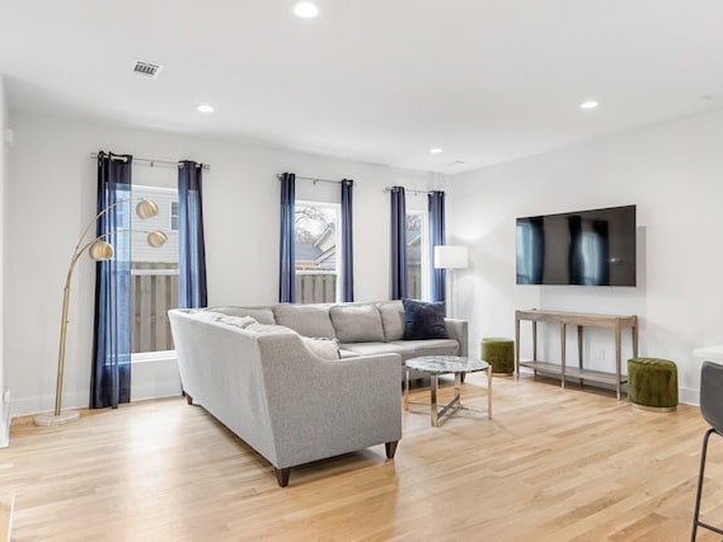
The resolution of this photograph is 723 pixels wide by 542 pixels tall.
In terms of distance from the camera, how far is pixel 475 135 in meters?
5.20

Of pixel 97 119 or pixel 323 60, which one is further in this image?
pixel 97 119

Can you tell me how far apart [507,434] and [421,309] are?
2184 millimetres

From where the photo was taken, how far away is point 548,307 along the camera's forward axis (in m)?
5.86

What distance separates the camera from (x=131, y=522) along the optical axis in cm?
252

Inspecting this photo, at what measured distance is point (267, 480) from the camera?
3.01 m

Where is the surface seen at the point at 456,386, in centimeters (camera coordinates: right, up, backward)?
(85, -103, -434)

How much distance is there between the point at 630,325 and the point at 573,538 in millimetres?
3179

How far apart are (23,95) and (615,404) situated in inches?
234

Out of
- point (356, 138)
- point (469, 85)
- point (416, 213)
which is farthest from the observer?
point (416, 213)

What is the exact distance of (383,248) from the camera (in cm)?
659

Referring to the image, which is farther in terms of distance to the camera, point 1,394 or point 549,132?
point 549,132

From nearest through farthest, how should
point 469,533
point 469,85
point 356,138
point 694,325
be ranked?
point 469,533 < point 469,85 < point 694,325 < point 356,138

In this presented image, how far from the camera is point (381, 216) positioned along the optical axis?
6589 millimetres

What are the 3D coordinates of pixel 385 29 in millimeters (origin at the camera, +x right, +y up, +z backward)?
(147, 1455, -2937)

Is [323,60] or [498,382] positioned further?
[498,382]

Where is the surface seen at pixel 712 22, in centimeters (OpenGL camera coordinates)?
(205, 145, -280)

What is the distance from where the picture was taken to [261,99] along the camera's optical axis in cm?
415

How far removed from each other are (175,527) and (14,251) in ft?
10.9

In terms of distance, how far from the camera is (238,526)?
247 centimetres

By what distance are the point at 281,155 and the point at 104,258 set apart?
2.36m

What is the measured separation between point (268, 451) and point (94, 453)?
4.80 ft

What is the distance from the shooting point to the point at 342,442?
3082mm
